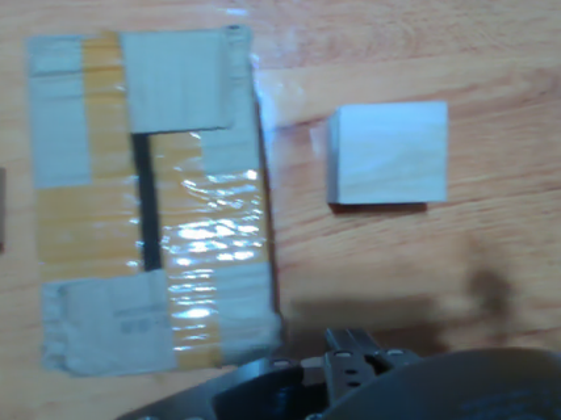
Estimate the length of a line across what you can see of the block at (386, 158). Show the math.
Real size ≈ 5.6 cm
Endpoints: (386, 104), (386, 204)
Size in pixels = 204 - 104 = 100 px
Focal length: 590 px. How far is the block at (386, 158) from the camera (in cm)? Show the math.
Depth = focal length × real size / size in pixels = 590 × 5.6 / 100 = 33.0 cm
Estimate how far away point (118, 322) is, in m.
0.284
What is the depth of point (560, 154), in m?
0.395
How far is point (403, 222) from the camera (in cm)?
39.7
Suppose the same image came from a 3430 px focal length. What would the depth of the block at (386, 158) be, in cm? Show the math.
Depth = focal length × real size / size in pixels = 3430 × 5.6 / 100 = 192.1 cm
